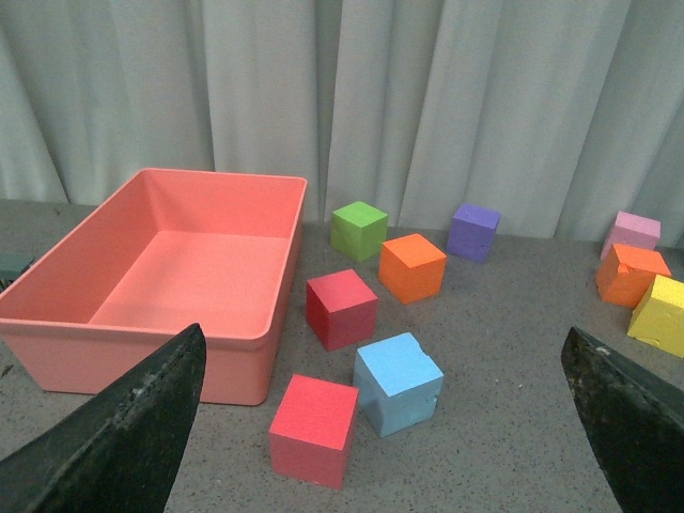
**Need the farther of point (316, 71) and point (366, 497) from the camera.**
Point (316, 71).

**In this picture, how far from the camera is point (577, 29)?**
0.545 m.

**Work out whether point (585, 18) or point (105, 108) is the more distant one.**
Point (105, 108).

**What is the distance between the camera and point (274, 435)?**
0.324 m.

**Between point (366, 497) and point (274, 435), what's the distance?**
0.092 m.

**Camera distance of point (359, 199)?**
0.698 m.

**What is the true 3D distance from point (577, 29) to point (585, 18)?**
0.013 m.

